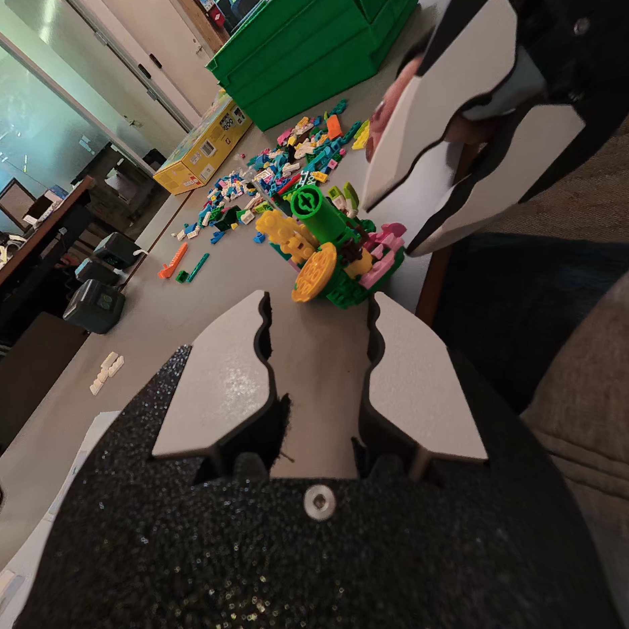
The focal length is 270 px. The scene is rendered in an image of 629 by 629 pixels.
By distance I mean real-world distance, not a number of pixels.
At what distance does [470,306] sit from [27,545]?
465mm

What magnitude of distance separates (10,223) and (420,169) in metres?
4.034

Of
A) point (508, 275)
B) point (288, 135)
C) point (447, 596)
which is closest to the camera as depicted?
point (447, 596)

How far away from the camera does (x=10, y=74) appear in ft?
8.898

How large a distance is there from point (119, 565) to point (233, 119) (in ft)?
2.447

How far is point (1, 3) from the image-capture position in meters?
2.807

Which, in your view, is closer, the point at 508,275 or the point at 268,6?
the point at 508,275

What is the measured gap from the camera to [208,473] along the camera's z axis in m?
0.063

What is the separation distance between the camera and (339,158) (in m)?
0.305

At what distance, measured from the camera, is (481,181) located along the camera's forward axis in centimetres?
12.8

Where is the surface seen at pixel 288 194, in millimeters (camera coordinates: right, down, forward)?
(-31, -146, 325)

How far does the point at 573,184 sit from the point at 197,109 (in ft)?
15.881

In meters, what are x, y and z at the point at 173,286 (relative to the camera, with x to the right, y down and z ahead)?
(-0.204, -0.042, 0.395)

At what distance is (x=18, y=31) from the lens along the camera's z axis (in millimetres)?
2931

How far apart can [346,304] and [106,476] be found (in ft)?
0.379

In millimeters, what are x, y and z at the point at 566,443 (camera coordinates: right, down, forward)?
(114, 58, 121)

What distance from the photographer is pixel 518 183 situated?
0.129 m

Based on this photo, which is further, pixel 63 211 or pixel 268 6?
pixel 63 211

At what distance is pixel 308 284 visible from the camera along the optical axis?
123mm

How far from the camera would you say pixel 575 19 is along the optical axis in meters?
0.106

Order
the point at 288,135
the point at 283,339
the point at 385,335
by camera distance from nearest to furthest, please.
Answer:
the point at 385,335
the point at 283,339
the point at 288,135

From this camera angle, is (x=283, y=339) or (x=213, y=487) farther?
(x=283, y=339)

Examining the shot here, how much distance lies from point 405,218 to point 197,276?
279 mm
